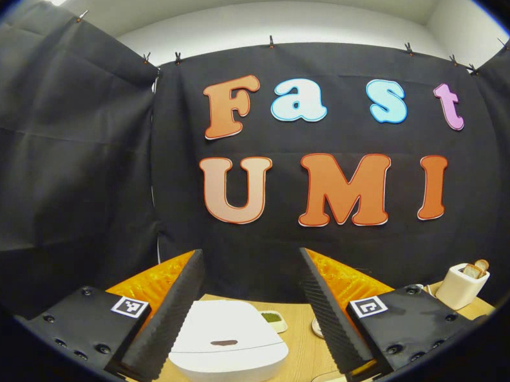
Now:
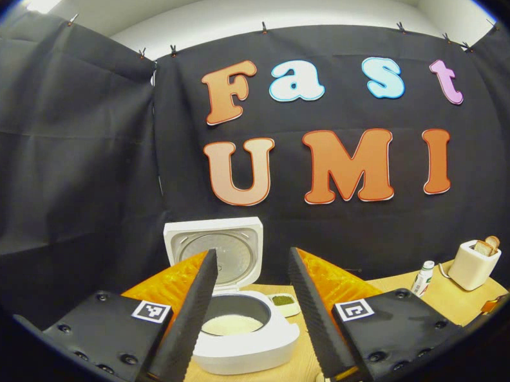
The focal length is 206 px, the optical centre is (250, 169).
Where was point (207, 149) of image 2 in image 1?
[202, 164]
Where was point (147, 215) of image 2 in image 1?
[137, 225]
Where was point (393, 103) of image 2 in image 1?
[394, 128]
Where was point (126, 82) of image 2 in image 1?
[127, 87]
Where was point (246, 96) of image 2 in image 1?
[247, 112]
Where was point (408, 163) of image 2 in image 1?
[404, 188]
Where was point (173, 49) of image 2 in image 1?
[178, 56]
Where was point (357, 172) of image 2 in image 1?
[353, 196]
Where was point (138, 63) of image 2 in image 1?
[142, 68]
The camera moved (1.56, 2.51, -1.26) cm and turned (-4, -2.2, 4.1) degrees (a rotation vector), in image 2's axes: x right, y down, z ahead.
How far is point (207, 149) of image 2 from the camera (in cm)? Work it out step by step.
Same point in image 1: (202, 164)
Lens distortion: small
Corrected for the turn = (202, 164) rotated by (4, 2.2, -4.1) degrees = (209, 153)
Disparity in y = 153 − 149 = 4 px, too small to triangulate
Depth ≈ 95.2 cm
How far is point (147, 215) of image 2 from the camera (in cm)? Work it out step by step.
Same point in image 1: (137, 225)
Lens distortion: too large to triangulate
Depth ≈ 88.2 cm
